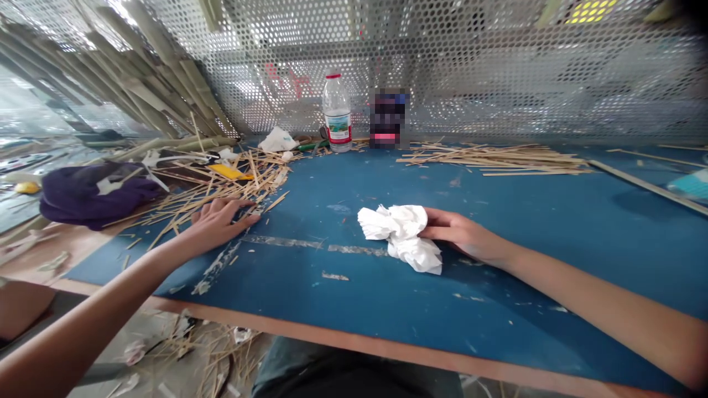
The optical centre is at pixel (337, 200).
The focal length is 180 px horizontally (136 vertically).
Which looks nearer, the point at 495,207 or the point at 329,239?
the point at 329,239

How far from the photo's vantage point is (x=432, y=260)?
0.733ft

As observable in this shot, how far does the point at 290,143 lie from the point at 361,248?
45.3 centimetres

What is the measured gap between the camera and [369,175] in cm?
41.0

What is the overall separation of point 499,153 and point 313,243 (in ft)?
1.65

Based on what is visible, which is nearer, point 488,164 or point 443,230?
point 443,230

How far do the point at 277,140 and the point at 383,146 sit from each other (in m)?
0.32

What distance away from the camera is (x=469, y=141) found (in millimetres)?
498

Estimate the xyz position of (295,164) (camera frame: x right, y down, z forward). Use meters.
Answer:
(-0.113, -0.128, 0.467)

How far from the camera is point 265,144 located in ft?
1.73

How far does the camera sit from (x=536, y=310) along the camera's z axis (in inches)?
7.93

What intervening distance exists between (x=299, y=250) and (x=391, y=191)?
23.4 cm

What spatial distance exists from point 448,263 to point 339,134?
420 millimetres

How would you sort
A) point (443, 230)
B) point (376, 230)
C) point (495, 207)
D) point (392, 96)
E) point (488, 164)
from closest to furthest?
point (443, 230)
point (376, 230)
point (495, 207)
point (488, 164)
point (392, 96)

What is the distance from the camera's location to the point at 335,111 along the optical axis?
0.44m

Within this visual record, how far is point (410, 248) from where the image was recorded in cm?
22.7

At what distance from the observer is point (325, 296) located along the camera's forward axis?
225 mm

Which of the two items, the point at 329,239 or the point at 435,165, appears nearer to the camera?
the point at 329,239

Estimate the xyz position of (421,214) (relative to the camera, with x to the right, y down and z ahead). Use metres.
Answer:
(0.114, 0.024, 0.239)

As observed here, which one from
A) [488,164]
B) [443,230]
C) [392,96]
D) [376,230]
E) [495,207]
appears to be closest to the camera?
[443,230]

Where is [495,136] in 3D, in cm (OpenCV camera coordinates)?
(44.7, -24.5, 49.7)

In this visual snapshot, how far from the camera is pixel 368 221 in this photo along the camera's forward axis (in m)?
0.28

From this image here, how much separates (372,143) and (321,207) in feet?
0.96
